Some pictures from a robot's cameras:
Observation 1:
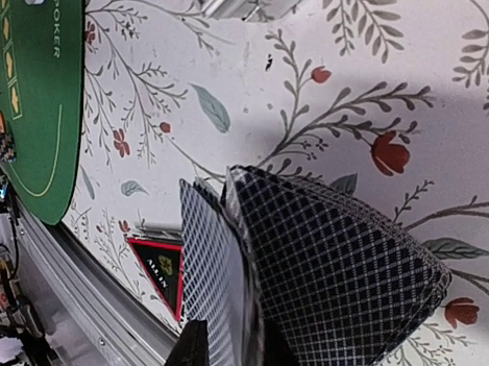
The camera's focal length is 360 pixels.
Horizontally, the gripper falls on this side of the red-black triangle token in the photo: right
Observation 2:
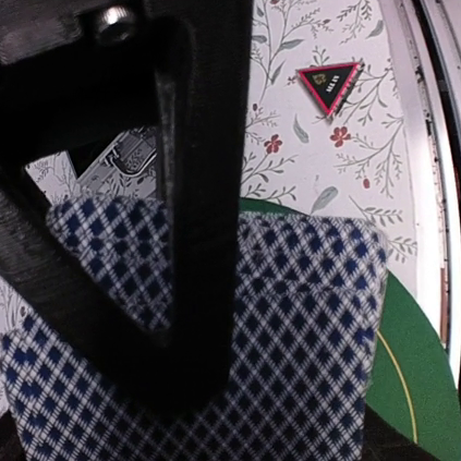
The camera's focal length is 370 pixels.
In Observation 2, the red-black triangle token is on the right.
